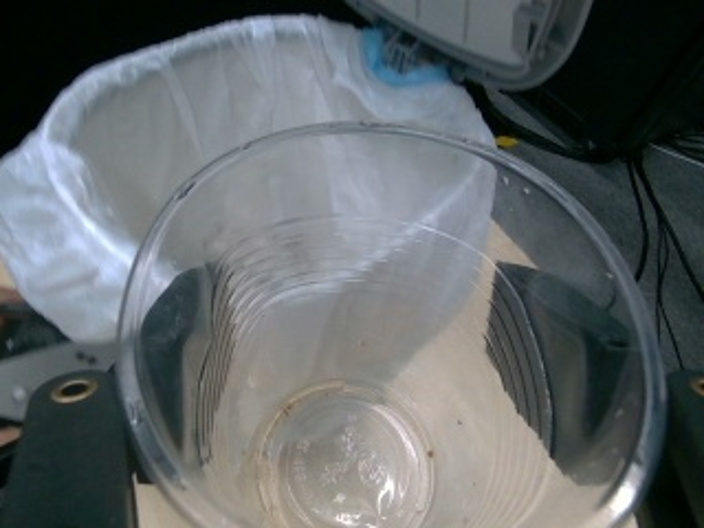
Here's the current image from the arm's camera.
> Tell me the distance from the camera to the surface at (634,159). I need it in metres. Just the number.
1.72
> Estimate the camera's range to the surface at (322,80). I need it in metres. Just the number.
0.32
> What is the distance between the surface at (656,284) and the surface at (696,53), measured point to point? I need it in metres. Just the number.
0.64
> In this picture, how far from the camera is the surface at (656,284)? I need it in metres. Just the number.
1.41
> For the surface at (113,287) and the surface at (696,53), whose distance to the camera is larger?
surface at (696,53)
